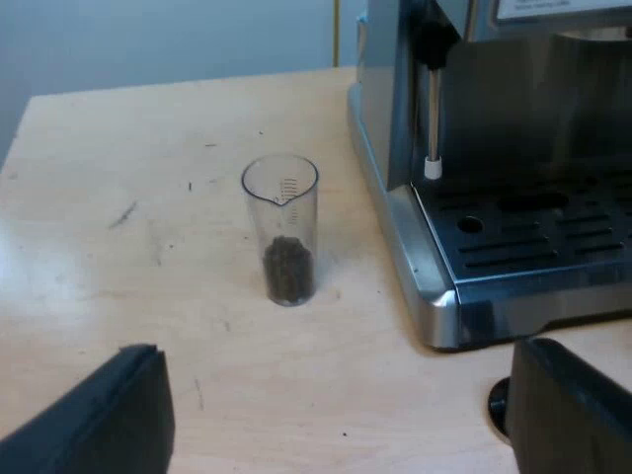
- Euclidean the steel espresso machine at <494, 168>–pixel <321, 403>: 9 in
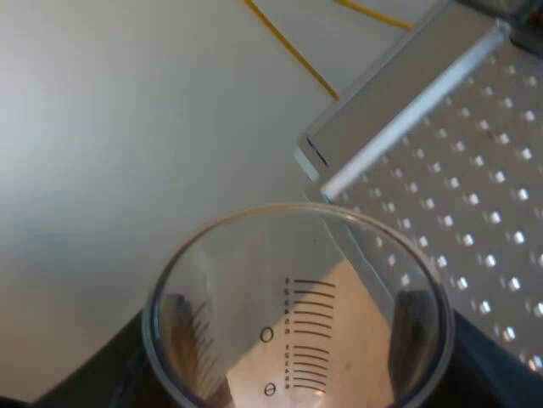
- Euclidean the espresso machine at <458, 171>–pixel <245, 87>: 30 in
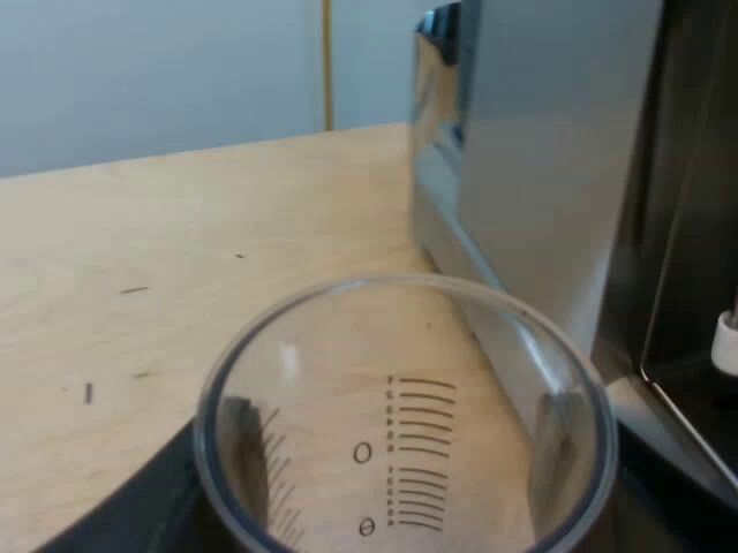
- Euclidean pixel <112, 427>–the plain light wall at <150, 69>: 27 in
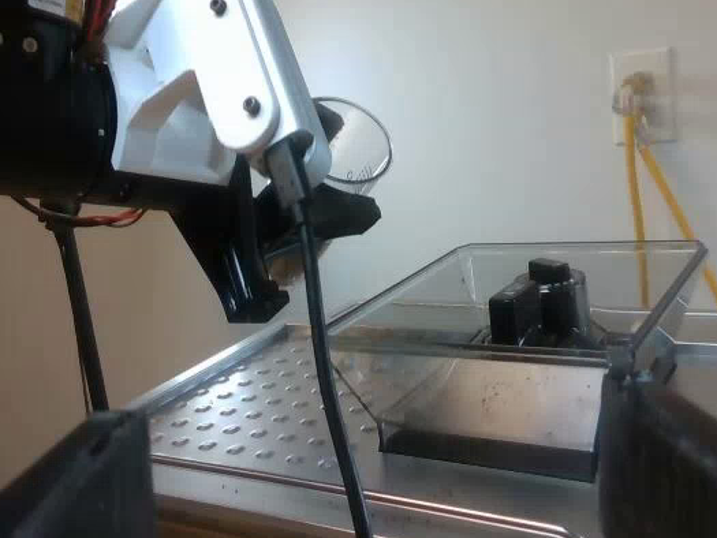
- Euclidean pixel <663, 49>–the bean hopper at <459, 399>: 34 in
